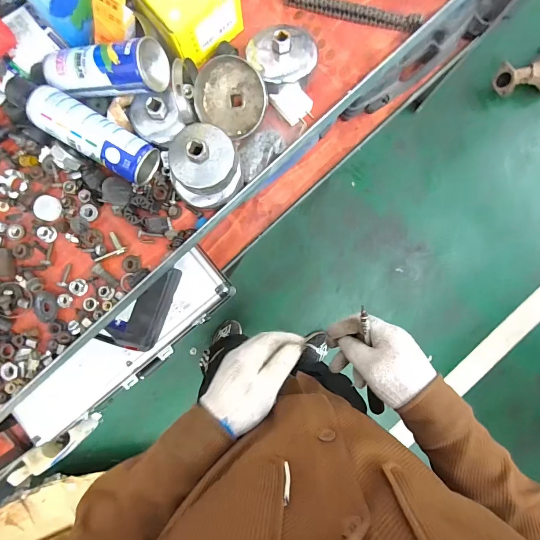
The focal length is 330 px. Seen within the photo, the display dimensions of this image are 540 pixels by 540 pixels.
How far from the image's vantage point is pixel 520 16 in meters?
1.316

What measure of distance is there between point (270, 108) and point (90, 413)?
842 millimetres

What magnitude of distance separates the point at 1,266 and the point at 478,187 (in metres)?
1.605

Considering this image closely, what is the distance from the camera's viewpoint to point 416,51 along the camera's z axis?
2.983 feet

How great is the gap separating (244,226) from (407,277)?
2.597ft

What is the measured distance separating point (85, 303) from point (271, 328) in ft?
3.554

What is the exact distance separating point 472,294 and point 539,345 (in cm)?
35.8

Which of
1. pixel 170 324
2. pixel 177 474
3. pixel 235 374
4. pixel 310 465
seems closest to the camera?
pixel 310 465

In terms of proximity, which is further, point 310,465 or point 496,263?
point 496,263

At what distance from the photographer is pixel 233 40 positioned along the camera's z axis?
457 mm

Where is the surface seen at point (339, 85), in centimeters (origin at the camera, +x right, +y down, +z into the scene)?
(9.6, -25.2, 45.9)

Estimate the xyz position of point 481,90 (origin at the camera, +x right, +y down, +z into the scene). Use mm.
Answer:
(916, -775, 1438)

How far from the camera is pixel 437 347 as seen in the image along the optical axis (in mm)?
1372

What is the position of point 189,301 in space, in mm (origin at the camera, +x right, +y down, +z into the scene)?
(-194, 77, 812)

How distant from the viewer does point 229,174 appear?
0.411 metres

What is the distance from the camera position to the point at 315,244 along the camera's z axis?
56.87 inches

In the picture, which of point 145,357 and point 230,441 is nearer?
point 230,441

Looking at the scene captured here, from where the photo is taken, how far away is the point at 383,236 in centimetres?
142.0

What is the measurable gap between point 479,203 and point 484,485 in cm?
136.5

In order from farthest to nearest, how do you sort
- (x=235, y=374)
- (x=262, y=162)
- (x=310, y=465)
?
(x=262, y=162), (x=235, y=374), (x=310, y=465)

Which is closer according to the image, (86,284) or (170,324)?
(86,284)

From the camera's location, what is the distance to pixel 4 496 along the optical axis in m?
1.214

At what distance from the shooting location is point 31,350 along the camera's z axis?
449 mm
